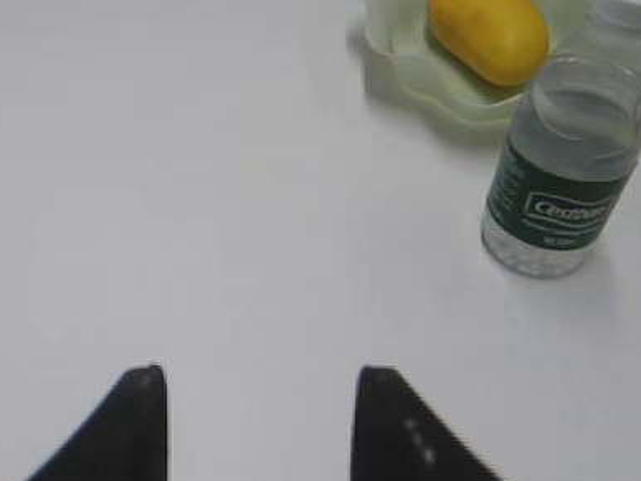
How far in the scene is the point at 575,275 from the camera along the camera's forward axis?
47.0cm

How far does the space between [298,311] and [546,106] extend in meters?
0.16

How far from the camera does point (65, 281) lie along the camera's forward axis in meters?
0.43

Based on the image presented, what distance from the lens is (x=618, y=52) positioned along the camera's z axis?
0.37m

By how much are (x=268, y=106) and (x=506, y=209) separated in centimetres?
18.2

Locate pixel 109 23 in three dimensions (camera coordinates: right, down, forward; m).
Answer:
(-0.157, -0.162, 0.592)

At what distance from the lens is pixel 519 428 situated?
401mm

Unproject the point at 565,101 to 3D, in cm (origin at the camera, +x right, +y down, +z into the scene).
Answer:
(11.3, -6.5, 39.1)

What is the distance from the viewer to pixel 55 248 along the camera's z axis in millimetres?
444

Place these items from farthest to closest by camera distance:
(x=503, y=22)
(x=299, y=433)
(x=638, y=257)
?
(x=503, y=22), (x=638, y=257), (x=299, y=433)

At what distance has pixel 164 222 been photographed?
0.47 m

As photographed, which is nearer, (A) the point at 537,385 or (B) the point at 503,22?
(A) the point at 537,385

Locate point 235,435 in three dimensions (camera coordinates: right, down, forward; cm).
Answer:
(-4.0, 9.1, 38.1)

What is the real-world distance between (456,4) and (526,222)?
20.2 centimetres

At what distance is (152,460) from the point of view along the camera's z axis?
103mm

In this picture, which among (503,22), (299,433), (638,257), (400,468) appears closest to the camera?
(400,468)

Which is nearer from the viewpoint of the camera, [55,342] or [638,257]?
[55,342]

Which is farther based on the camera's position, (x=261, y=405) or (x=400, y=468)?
(x=261, y=405)

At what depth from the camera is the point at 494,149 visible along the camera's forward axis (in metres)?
0.54

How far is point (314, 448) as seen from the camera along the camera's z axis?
1.251 feet

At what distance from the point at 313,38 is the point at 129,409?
0.53m

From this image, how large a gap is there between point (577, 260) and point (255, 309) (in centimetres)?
17.7

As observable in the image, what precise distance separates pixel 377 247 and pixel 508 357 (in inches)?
3.65
